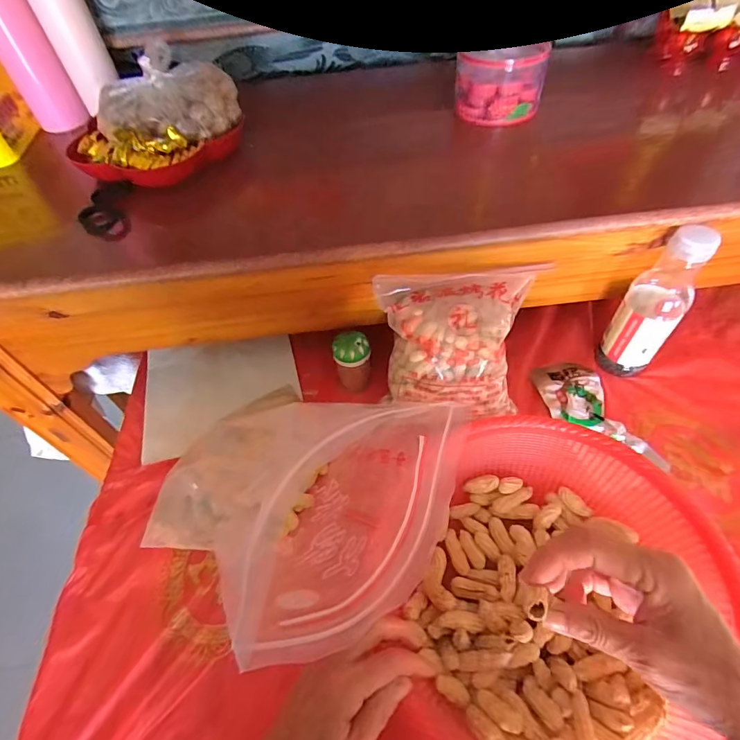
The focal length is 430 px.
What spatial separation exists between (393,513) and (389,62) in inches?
31.02

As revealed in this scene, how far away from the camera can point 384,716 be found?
27.7 centimetres

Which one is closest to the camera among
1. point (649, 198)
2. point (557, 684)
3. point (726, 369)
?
point (557, 684)

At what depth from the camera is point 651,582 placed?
0.760 ft

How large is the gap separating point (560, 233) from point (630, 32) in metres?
0.65

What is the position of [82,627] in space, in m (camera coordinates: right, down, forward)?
(-0.284, 0.254, 0.424)

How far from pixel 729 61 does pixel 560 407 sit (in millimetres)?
584

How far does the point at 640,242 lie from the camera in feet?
1.49

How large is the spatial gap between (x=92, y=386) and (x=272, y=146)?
1.772 ft

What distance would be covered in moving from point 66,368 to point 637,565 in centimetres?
69.5

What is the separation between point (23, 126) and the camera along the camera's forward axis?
1.937ft

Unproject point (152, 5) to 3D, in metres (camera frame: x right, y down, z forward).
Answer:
(-0.310, -0.518, 0.610)

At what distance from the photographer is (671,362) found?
0.57m

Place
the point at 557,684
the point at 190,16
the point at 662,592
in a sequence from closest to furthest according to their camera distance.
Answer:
the point at 662,592 < the point at 557,684 < the point at 190,16

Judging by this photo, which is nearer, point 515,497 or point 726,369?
point 515,497

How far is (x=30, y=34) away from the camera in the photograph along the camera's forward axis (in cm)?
54.6

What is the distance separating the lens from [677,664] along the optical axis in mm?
218

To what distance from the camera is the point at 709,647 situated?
21.7 cm

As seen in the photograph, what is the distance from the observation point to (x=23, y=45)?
547mm

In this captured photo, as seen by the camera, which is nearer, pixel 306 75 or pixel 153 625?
pixel 153 625

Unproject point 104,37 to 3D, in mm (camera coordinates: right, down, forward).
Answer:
(-387, -484, 624)

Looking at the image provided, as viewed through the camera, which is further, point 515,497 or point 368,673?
point 515,497

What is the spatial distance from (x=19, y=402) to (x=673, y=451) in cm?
83.6
